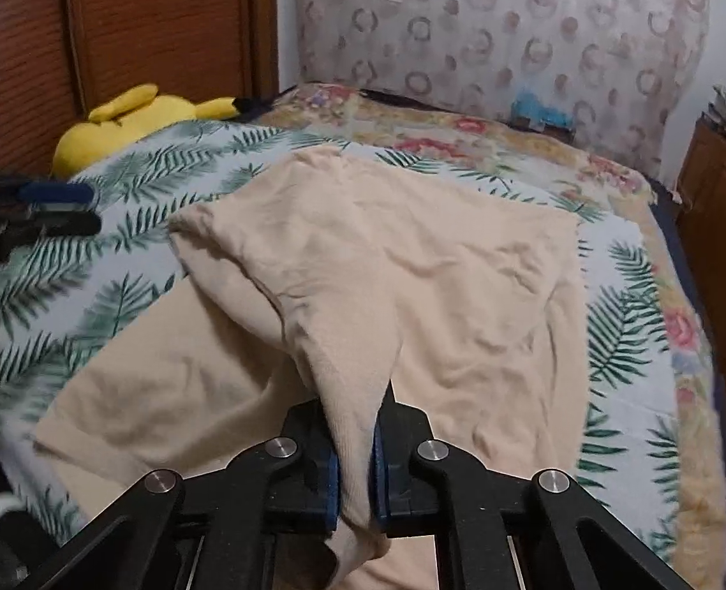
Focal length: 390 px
If I'm looking through this camera, how far away is the point at (534, 170)? I need it in centimetres. No need to be exact.
110
Okay, how far behind the point at (428, 451) does the point at (494, 155) sit? I need it in centimetres. No need to be exact.
106
Quick sanity check: the beige garment located at (396, 262) more than 10cm out from the camera?
yep
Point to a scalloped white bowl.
not found
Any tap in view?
nope
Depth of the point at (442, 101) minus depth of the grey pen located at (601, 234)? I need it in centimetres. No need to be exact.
not in this picture
